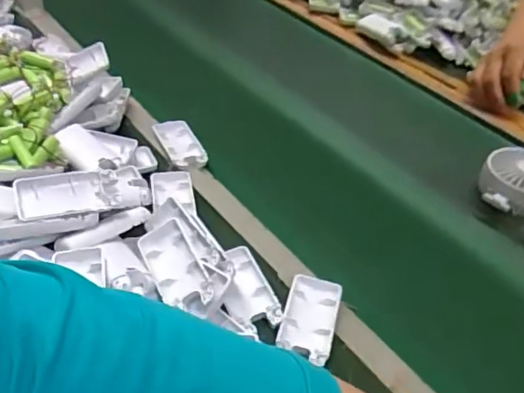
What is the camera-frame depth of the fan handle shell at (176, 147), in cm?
66.0
